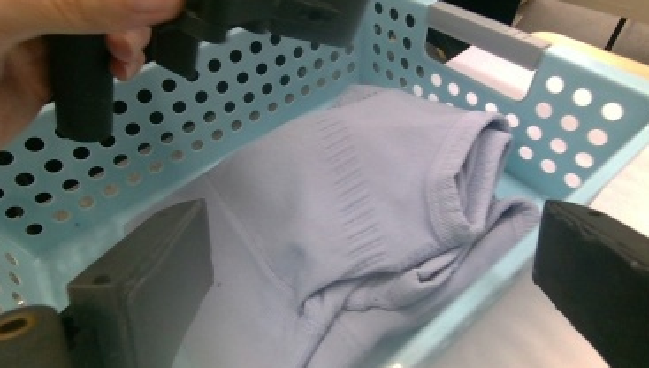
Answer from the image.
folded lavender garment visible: Y
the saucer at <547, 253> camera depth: not in view
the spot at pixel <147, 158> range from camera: 9.7 inches
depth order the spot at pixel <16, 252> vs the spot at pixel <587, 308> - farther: the spot at pixel <16, 252>
